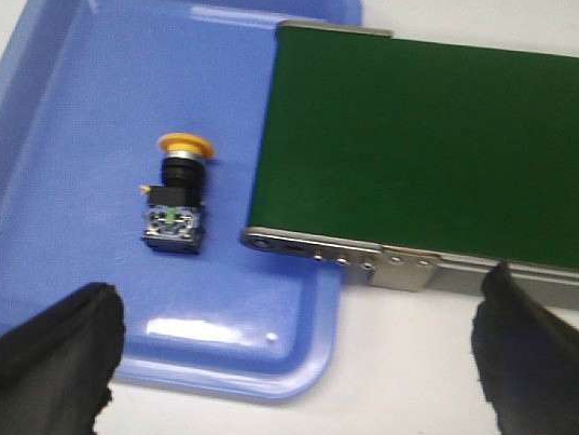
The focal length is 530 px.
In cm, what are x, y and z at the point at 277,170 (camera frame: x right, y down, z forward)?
(-0.7, -2.8, 31.5)

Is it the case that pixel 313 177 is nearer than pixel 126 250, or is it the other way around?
pixel 313 177

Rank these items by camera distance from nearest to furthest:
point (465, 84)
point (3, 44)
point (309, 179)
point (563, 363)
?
point (563, 363) < point (309, 179) < point (465, 84) < point (3, 44)

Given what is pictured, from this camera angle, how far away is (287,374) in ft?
1.021

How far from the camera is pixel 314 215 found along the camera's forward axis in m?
0.303

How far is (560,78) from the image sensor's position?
0.338 m

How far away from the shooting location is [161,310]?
350mm

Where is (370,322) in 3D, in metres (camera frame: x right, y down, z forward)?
(0.053, 0.069, 0.349)

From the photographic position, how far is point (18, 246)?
0.366m

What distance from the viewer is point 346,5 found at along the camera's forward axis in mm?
413

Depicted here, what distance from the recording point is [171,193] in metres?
0.348

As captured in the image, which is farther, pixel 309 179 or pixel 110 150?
pixel 110 150

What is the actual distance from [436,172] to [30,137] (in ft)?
0.957

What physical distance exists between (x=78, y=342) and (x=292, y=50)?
0.965 feet

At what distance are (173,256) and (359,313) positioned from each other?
0.430 ft

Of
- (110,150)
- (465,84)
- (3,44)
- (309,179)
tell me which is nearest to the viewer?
(309,179)

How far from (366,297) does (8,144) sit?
0.272 metres

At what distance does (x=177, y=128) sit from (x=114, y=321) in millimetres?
314

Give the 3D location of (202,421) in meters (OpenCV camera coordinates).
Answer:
(-0.052, 0.122, 0.325)

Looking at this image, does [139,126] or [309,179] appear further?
[139,126]

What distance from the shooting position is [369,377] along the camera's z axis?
1.101 ft

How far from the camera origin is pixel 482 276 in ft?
1.176

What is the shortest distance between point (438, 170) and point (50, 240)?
0.856ft
